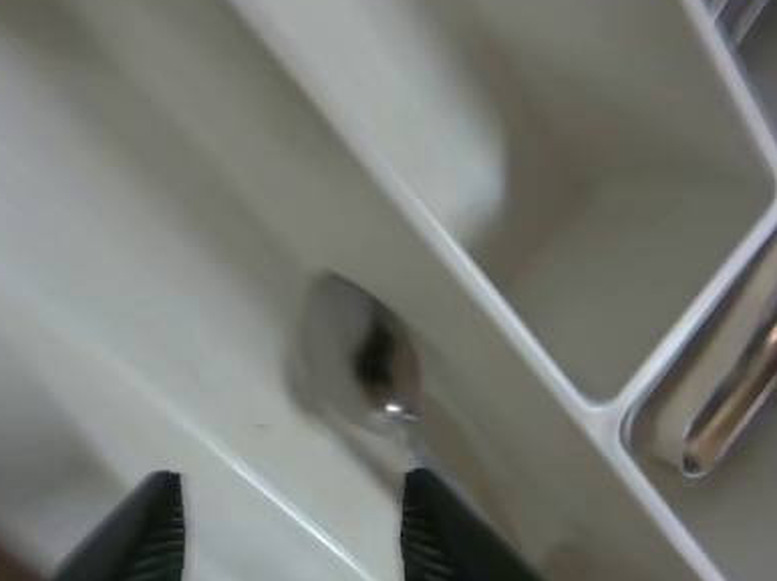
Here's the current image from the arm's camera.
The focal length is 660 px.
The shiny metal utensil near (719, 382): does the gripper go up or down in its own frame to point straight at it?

down

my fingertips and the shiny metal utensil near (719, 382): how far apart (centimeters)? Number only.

18.1

